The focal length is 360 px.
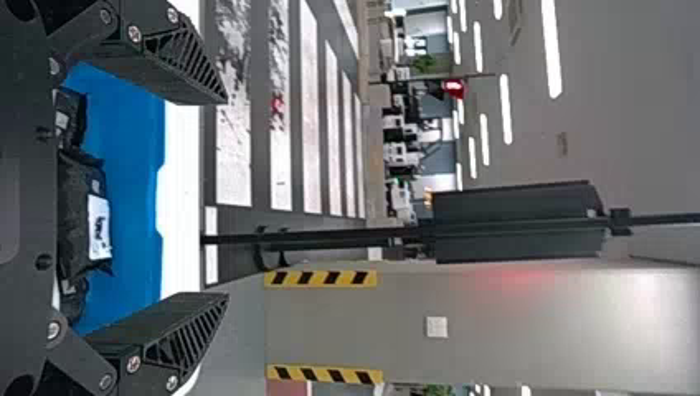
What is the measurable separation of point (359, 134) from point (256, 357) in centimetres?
473.1

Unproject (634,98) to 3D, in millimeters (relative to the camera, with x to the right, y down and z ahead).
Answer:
(2096, -739, 2660)

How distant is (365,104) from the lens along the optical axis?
22.349ft

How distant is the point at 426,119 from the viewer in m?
8.274

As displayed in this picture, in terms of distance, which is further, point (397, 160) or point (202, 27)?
point (397, 160)

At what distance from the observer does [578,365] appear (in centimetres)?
204.8

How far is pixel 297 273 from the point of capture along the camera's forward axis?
2.463 m

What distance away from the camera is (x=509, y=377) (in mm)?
2120

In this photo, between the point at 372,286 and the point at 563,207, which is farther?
the point at 372,286

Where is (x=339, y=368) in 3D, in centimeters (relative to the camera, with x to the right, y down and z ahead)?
(-10.3, 113.3, 234.4)

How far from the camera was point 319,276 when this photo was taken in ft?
7.933

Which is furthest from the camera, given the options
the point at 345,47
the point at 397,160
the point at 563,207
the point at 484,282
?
the point at 397,160

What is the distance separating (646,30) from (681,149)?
3.092 feet

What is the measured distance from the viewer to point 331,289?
2.390 metres

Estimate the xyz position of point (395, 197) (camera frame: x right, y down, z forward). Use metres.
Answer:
(0.911, 0.013, 8.111)

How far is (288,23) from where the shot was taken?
3.248 m

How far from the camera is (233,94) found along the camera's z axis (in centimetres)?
223.2

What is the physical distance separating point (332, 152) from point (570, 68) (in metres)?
2.758

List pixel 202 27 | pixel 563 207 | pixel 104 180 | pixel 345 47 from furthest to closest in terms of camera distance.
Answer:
pixel 345 47 → pixel 202 27 → pixel 563 207 → pixel 104 180

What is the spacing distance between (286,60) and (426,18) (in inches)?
237.79

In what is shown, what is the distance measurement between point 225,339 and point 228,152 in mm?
1069

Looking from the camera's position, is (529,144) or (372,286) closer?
(372,286)

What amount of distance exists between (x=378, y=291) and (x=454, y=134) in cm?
657.2
